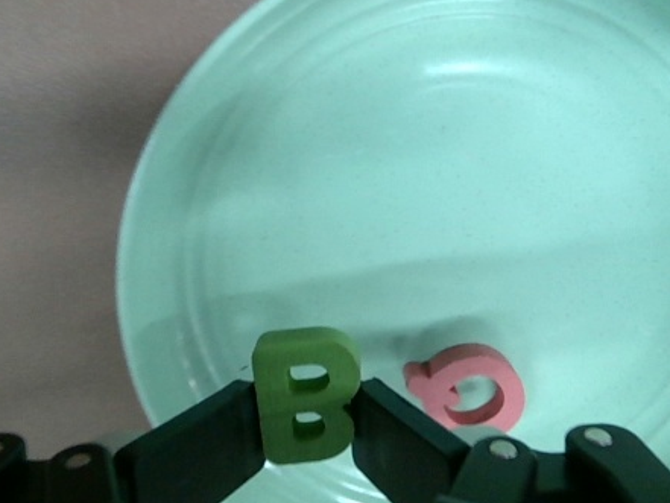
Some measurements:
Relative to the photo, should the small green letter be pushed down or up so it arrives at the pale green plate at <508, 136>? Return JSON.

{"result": "up"}

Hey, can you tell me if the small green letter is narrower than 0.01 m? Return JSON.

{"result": false}

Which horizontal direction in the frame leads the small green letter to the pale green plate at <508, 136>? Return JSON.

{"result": "right"}

